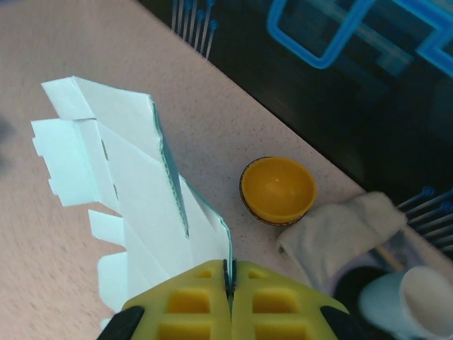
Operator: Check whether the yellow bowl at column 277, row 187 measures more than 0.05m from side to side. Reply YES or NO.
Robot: YES.
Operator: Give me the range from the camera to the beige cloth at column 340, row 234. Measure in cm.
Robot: About 44.8cm.
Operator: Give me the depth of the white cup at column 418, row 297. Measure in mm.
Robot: About 356mm.
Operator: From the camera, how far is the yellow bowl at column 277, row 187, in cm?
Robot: About 45.5cm.
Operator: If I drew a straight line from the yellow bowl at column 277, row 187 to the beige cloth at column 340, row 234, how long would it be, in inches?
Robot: About 5.0in.
